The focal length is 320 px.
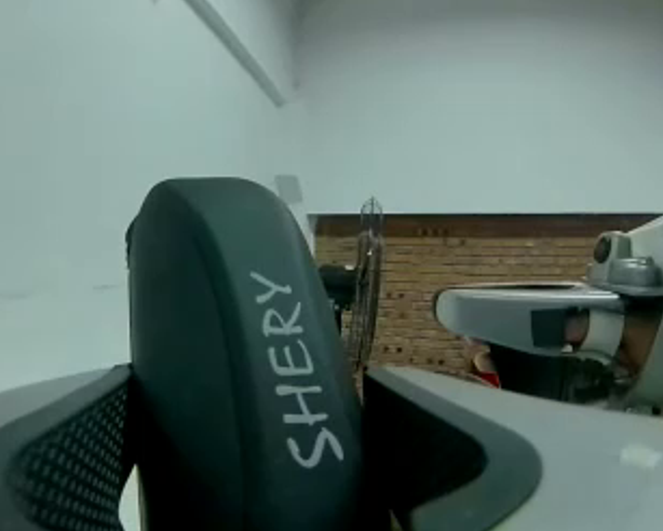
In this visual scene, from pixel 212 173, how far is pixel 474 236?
5.308ft

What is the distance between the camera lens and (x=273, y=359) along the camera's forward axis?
0.313ft

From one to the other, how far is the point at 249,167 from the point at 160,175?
2.242 ft

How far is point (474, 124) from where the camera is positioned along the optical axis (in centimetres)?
185.0

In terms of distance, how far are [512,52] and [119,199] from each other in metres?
2.331

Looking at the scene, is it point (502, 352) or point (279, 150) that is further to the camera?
point (279, 150)

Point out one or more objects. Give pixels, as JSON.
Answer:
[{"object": "case", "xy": [249, 428]}]

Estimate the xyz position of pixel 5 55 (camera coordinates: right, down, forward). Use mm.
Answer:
(-597, -397, 337)

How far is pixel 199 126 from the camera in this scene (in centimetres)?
106.3

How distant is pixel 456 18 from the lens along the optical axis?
1807mm

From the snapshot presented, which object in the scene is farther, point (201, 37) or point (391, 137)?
point (391, 137)

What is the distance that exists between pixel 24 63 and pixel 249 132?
45.27 inches

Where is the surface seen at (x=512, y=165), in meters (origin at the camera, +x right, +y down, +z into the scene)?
(1.085, -0.553, 1.840)

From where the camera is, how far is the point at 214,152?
46.58 inches

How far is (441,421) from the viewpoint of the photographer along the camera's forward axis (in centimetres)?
9.3

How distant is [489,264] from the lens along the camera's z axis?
2.045 m

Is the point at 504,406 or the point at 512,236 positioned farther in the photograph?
the point at 512,236

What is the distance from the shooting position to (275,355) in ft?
0.315
